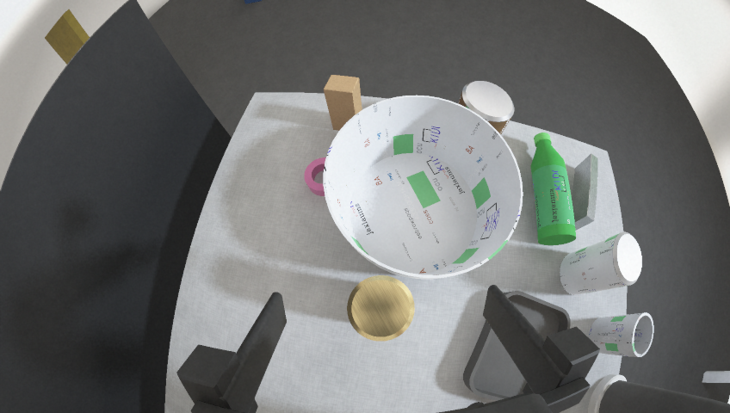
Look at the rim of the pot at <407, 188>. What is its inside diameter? 8 inches
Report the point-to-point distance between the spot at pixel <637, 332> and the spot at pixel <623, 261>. 6 inches
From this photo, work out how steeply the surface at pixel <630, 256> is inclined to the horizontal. 0 deg
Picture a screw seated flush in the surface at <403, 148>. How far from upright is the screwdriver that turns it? 80 deg
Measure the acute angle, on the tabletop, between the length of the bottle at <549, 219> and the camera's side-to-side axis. 81 deg
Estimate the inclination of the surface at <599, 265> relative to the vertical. 0 deg
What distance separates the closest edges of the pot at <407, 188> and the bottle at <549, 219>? 3 inches
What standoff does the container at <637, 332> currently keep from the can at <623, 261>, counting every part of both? 2 inches
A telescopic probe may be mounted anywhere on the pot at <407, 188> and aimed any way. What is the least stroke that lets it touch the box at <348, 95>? 2 inches
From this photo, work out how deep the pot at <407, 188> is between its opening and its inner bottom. 4 inches
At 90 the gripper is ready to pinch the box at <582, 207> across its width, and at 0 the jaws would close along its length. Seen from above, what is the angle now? 60 deg
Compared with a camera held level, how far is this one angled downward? 69 deg
